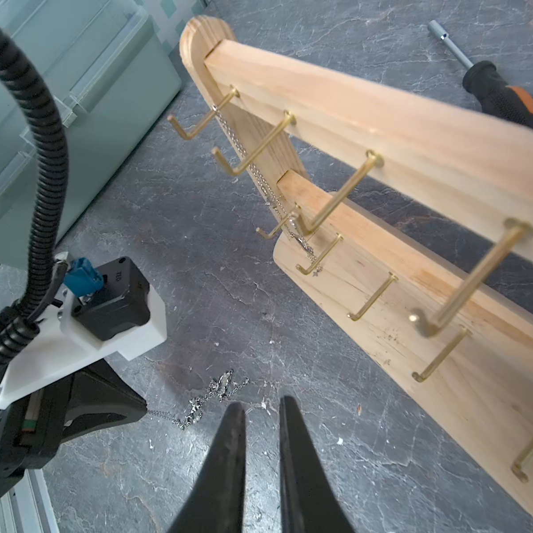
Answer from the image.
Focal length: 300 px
forward gap from fingertips along the gripper's pointing direction to the screwdriver ... 200 mm.
the screwdriver lateral side relative to the gripper ... Right.
Wrist-cam up/down from the gripper axis toward the screwdriver ... Up.
